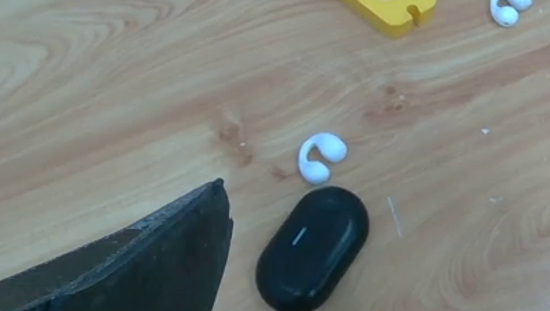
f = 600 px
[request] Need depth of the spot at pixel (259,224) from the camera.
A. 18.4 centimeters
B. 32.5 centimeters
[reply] B.
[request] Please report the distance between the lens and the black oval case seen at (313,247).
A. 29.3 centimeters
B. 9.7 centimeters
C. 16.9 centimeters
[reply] A.
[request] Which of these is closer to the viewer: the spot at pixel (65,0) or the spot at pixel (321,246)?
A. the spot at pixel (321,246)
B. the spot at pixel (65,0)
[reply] A.
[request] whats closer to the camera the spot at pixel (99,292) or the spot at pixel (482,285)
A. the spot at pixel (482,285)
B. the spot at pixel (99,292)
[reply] B.
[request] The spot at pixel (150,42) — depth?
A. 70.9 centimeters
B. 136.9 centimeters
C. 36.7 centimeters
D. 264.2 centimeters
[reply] C.
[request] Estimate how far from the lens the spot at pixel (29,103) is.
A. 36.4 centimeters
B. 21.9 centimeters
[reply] A.
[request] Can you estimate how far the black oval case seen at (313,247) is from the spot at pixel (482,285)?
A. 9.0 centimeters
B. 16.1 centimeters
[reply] A.
